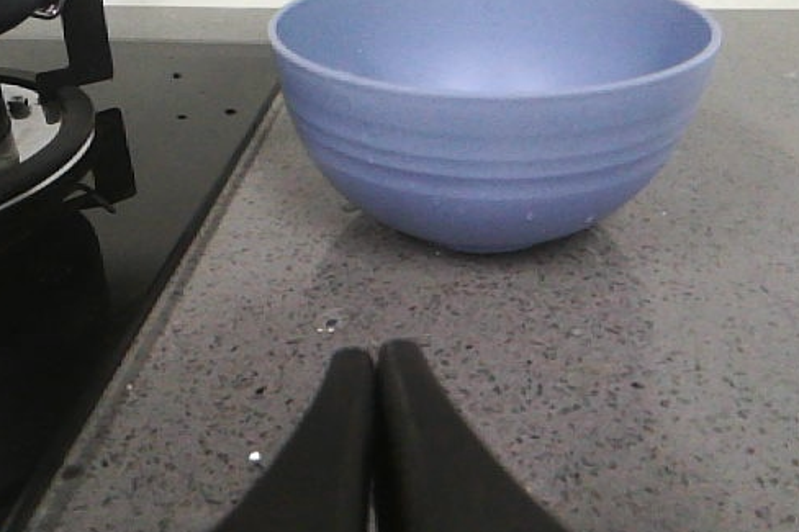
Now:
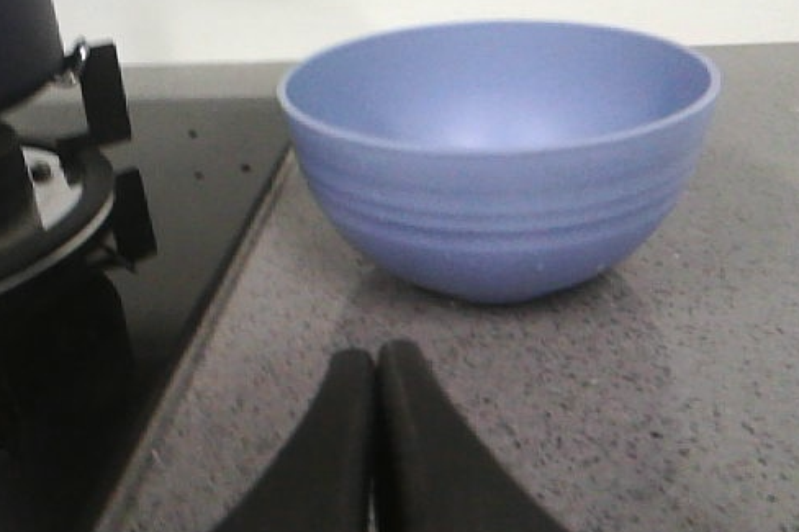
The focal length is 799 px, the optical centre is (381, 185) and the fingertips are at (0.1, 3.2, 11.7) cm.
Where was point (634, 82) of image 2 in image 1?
[633, 35]
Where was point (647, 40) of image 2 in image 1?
out of view
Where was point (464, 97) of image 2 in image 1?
[459, 43]
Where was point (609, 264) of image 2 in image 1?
[597, 219]
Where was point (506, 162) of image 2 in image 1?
[501, 108]
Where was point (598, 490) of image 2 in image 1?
[577, 437]
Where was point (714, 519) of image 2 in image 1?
[691, 468]
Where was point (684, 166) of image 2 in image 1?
[681, 119]
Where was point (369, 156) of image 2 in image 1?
[360, 97]
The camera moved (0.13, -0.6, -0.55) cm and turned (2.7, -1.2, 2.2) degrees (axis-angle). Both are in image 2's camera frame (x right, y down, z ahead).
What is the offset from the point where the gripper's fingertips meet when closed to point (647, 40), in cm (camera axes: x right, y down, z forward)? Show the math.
In image 1: out of view, so can't triangulate
Estimated depth ≈ 30.9 cm
Right of the camera = (x - centre x) × depth / focal length = (647 - 381) × 30.9 / 799 = 10.3 cm
Down from the camera = (y - centre y) × depth / focal length = (40 - 185) × 30.9 / 799 = -5.6 cm
From the fingertips = (right, down, depth) - fingertips = (10.3, -5.6, 30.9) - (0.1, 3.2, 11.7) = (10.2, -8.8, 19.2) cm
Would the fingertips close on that exact spot? no
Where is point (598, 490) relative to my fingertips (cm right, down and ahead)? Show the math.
In image 1: (577, 437)
Lens distortion: small, but the point shifts too little to triangulate reliably
Estimated depth ≈ 20.3 cm
Right of the camera = (x - centre x) × depth / focal length = (598 - 381) × 20.3 / 799 = 5.5 cm
Down from the camera = (y - centre y) × depth / focal length = (490 - 185) × 20.3 / 799 = 7.7 cm
From the fingertips = (right, down, depth) - fingertips = (5.5, 7.7, 20.3) - (0.1, 3.2, 11.7) = (5.4, 4.5, 8.6) cm
Would the fingertips close on that exact spot? no
